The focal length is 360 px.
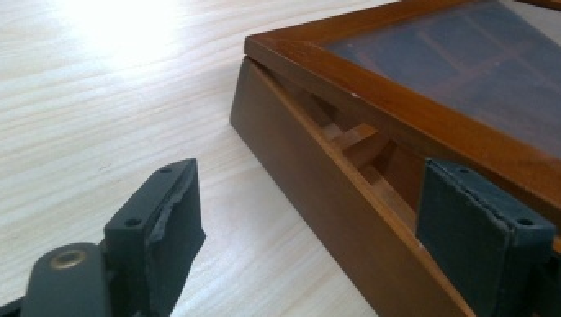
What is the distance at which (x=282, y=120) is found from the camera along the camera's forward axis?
7.16 inches

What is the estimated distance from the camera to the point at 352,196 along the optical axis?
0.161 meters

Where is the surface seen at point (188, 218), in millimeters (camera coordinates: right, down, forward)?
(-21, 14, 83)

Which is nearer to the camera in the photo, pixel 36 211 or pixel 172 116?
pixel 36 211

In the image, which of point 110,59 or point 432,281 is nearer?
point 432,281

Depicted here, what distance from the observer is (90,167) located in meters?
0.179

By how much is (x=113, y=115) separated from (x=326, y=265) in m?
0.144

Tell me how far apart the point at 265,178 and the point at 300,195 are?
2.5cm

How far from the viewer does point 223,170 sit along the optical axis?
0.652 feet

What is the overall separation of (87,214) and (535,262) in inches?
6.72

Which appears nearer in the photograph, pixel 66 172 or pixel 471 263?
pixel 471 263

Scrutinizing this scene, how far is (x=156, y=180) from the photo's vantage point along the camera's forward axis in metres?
0.080

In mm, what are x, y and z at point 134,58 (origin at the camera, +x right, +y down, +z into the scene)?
(-95, -66, 231)

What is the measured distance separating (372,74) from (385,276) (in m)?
0.095

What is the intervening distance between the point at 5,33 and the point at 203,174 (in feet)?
0.508

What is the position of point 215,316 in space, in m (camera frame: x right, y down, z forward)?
(-0.029, 0.069, 0.155)

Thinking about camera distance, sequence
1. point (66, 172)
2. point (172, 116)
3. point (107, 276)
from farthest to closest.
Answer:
1. point (172, 116)
2. point (66, 172)
3. point (107, 276)

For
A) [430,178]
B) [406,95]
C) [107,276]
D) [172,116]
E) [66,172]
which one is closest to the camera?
[107,276]

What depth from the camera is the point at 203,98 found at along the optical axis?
8.89 inches

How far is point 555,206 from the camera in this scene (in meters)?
0.093

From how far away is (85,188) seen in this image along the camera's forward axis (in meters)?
0.172

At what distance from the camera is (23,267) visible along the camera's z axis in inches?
5.76

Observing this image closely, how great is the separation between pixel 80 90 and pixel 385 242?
0.186 meters
